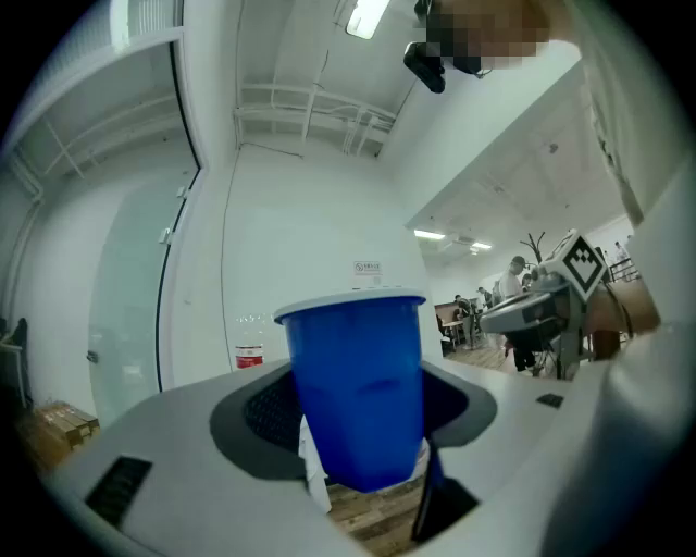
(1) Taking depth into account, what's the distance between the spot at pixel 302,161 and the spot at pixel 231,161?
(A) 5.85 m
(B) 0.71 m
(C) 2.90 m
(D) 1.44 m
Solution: (B)
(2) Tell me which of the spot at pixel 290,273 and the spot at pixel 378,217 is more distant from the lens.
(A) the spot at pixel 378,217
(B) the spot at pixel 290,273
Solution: (A)
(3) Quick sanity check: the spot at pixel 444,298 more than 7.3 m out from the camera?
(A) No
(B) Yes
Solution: (A)
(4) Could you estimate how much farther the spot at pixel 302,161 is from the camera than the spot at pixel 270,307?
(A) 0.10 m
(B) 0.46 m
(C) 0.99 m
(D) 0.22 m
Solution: (B)
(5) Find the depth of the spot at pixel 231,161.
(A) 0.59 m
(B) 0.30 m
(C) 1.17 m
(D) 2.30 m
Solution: (C)
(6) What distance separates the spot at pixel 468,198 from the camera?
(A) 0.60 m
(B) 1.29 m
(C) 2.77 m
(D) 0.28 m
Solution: (C)
